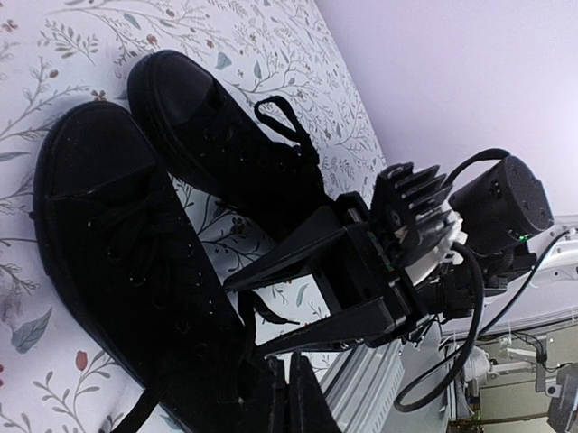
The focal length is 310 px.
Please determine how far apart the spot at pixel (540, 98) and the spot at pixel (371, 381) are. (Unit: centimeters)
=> about 65.7 centimeters
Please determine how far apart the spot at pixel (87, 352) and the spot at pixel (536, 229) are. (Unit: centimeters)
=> about 27.8 centimeters
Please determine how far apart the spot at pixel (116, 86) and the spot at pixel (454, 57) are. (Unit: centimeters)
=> about 67.3 centimeters
